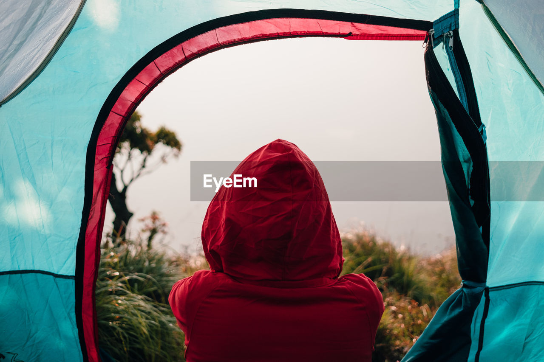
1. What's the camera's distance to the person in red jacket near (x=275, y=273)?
0.835m
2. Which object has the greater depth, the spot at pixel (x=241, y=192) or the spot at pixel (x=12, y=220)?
the spot at pixel (x=12, y=220)
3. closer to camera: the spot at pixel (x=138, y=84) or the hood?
the hood
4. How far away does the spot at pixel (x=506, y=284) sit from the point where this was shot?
1.105m
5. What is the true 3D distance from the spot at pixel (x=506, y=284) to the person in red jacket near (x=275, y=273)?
0.718m
